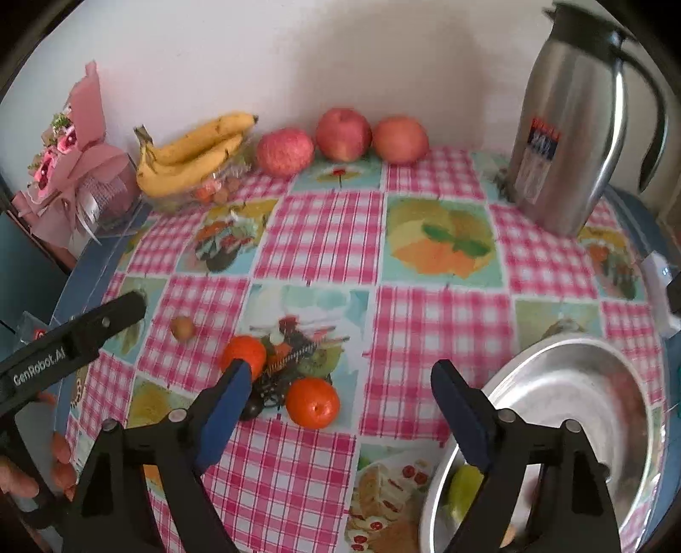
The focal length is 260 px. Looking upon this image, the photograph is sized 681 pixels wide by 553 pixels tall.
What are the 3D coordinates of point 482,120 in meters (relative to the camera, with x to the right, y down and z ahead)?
(0.206, -0.249, 0.273)

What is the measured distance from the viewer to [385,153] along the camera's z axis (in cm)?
29.1

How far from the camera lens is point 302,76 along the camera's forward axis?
265mm

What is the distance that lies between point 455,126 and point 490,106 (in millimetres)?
64

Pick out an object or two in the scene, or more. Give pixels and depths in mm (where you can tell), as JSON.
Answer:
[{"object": "steel jug", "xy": [566, 123]}, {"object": "metal bowl", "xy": [596, 383]}, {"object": "green fruit", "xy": [466, 489], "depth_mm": 109}]

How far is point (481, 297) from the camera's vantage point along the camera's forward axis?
0.200m

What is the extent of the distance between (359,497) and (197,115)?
1.761 feet

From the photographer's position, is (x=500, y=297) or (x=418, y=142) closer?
(x=500, y=297)

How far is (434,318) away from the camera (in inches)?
7.85

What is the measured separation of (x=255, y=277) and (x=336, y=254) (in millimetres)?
83

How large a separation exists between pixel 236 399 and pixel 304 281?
15.6 cm

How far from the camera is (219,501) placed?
14.5 centimetres

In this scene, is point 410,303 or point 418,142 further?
point 418,142

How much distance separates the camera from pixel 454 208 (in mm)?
253

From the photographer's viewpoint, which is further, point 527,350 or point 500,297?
point 500,297

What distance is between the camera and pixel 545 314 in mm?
180

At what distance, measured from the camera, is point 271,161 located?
0.301 metres

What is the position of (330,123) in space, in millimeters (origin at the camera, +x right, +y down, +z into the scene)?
(-12, -218, 285)
